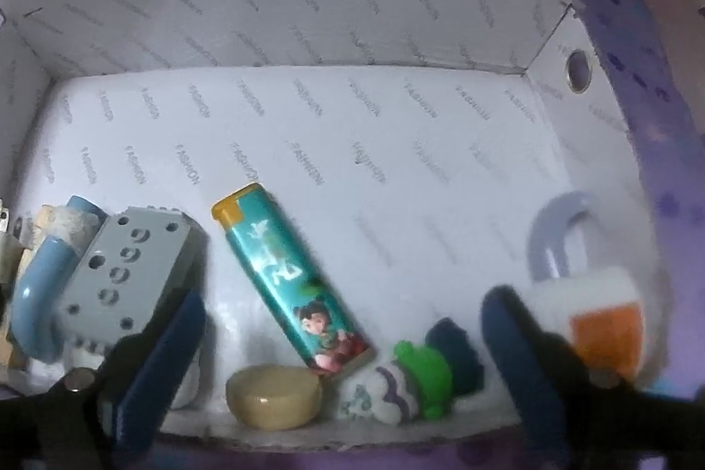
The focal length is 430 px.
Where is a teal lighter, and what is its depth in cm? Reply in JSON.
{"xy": [292, 274], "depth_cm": 14.9}
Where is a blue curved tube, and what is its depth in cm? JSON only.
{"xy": [47, 288], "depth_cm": 13.3}
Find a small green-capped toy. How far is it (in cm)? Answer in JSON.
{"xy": [404, 382], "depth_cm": 12.1}
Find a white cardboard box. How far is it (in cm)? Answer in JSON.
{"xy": [274, 15], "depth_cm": 17.9}
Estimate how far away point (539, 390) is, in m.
0.071
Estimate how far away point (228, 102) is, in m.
0.196
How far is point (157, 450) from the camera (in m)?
0.118
